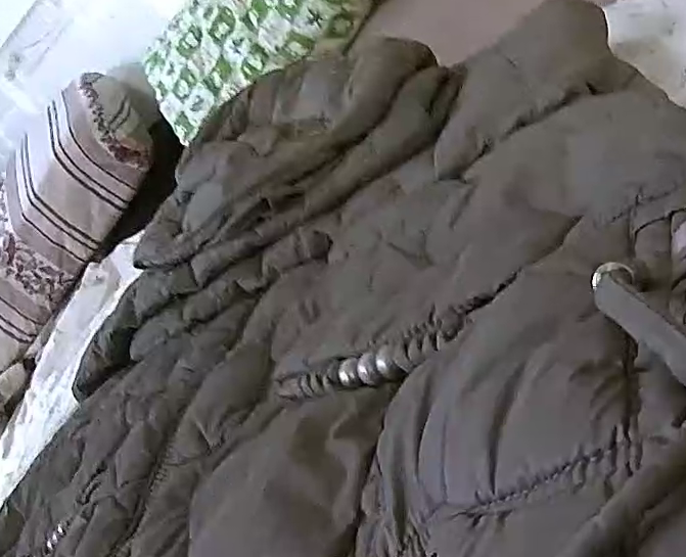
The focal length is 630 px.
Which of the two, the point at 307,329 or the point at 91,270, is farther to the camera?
the point at 91,270

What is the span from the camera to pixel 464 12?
682 mm

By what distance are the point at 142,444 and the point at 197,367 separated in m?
0.070

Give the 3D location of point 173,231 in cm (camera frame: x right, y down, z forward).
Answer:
(-13.7, -4.1, 49.3)

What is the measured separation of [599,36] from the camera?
1.182 feet

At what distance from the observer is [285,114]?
1.588 feet

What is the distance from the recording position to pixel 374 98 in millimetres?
425

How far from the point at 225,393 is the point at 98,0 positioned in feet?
3.534

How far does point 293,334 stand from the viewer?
0.295m

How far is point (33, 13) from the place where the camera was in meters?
1.097

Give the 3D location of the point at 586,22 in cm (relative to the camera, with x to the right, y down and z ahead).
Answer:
(15.0, -17.9, 37.6)

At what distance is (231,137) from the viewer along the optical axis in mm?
543

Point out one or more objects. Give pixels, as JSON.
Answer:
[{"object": "padded jacket", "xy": [466, 358]}]

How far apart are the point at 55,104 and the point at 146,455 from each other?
0.943m

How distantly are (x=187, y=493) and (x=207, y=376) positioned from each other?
11.2cm

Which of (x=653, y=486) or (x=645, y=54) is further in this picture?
(x=645, y=54)

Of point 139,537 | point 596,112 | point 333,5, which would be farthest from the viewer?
point 333,5

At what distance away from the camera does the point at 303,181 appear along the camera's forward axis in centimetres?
41.7
